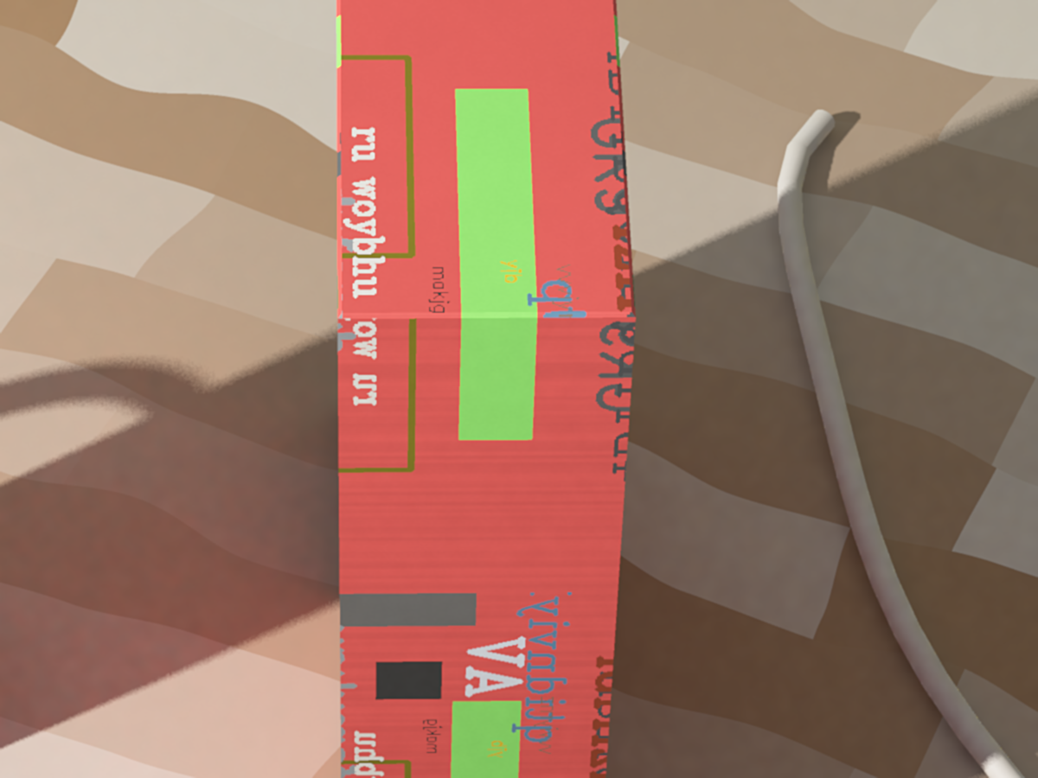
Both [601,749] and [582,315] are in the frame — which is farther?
[601,749]

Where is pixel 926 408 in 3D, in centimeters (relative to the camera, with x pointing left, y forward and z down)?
(-10.4, 117.0, 0.5)

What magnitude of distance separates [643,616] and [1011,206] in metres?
0.172

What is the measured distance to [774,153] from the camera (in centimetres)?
122.8

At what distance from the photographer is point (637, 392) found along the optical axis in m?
1.171

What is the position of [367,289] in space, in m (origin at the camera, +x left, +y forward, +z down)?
(0.030, 0.908, -0.020)

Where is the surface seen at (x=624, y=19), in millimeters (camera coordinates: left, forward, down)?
(-29, 1261, -101)

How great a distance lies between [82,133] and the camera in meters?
1.227

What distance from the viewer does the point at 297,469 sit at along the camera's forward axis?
3.778 ft

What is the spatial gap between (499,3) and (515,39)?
0.036 feet

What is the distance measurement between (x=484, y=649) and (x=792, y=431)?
200mm

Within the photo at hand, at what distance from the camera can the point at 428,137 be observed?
0.936 m

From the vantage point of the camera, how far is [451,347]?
0.911m

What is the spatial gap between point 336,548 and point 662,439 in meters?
0.089

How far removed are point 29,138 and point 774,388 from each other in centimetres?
21.3

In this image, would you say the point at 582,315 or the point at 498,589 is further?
the point at 498,589

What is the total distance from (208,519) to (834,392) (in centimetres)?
16.2

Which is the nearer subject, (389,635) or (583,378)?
(583,378)

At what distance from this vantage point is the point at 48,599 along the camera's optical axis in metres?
1.122

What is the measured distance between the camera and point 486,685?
0.994m

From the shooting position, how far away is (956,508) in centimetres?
114.8
